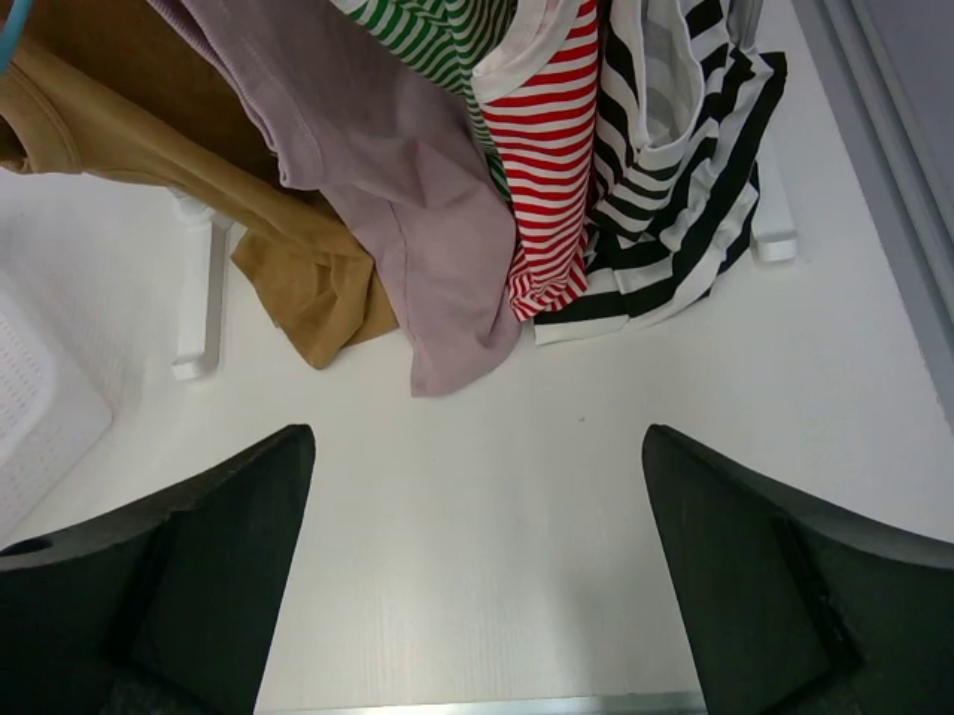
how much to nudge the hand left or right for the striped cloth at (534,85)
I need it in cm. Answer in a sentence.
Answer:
The TCP must translate sideways to align with the striped cloth at (534,85), by 2.7 cm right.
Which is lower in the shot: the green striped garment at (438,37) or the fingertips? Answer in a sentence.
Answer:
The fingertips are lower in the shot.
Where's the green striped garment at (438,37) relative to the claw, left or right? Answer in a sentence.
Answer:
Relative to the end effector, the green striped garment at (438,37) falls on the left.
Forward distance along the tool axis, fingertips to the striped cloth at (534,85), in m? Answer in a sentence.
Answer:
Counting only the direction the gripper points, the striped cloth at (534,85) is ahead of the jaw tips by 0.193 m.
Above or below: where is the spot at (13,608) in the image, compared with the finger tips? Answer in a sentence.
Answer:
The spot at (13,608) appears below the finger tips in the image.
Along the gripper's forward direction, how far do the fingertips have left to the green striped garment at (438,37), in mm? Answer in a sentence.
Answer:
The remaining forward travel before the fingers are even with the green striped garment at (438,37) is 250 mm.
